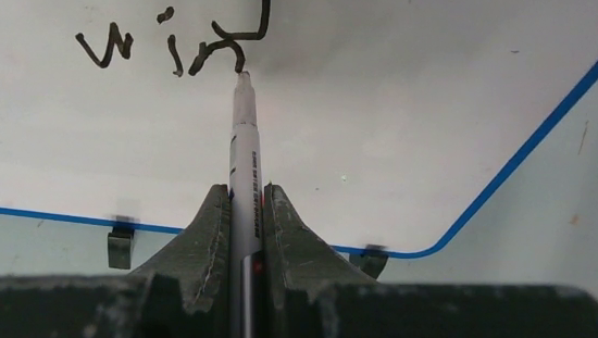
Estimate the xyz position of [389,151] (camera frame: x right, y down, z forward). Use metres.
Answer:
(0.042, -0.009, 0.228)

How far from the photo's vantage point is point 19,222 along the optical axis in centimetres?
27.4

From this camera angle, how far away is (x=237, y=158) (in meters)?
0.145

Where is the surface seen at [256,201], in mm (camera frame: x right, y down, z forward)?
(-12, 9, 126)

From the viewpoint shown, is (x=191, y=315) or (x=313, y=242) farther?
(x=313, y=242)

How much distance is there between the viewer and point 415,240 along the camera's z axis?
0.292 meters

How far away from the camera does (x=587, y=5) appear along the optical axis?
16.6 cm

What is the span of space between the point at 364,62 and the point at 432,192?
0.100 m

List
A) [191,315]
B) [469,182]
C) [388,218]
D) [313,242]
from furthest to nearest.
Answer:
1. [388,218]
2. [469,182]
3. [313,242]
4. [191,315]

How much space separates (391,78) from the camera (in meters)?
0.191

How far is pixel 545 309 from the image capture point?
0.117ft

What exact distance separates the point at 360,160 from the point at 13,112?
0.532ft

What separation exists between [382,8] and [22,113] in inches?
6.23

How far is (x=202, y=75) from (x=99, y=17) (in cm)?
4.5

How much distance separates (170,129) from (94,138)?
0.123 feet

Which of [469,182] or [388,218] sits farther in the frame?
[388,218]

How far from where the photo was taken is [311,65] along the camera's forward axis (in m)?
0.184

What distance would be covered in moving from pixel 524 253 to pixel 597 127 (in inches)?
4.15

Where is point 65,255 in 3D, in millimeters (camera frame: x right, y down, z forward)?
(-146, 55, 282)

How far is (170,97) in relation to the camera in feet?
0.636

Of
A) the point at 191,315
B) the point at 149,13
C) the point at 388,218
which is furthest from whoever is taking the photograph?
the point at 388,218

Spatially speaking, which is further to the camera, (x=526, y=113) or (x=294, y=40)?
(x=526, y=113)

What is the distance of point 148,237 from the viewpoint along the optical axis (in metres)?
0.279
